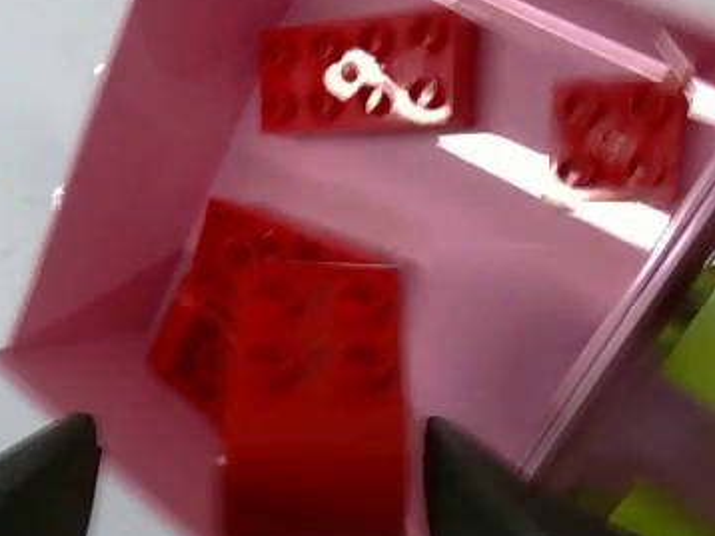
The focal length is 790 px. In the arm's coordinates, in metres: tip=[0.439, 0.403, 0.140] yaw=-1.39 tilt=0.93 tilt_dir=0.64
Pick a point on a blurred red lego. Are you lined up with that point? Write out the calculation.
Blurred red lego: at (310, 399)
Going straight down, the gripper lands at: (452, 374)
Error right in the image ≈ 0.018 m (measured in the arm's xy plane; from this camera angle, the point appears left of the landing spot)
Error up in the image ≈ 0.009 m (measured in the arm's xy plane; from this camera angle, the point appears below the landing spot)
Image right, in the arm's axes = (cos(yaw), sin(yaw)) = (cos(-1.39), sin(-1.39)) = (0.180, -0.984)
Image up, in the arm's axes = (-sin(yaw), cos(yaw)) = (0.984, 0.180)
Move = error right * image right + error up * image up = 0.018 * (0.180, -0.984) + 0.009 * (0.984, 0.180) = (0.012, -0.016) m
Goal = tip + move = (0.439, 0.403) + (0.012, -0.016) = (0.451, 0.387) m
Length of the move = sqrt(0.012^2 + (-0.016)^2) = 0.02000 m
Lined up (within 0.02 m)? 0.02000 >= 0.02, so no
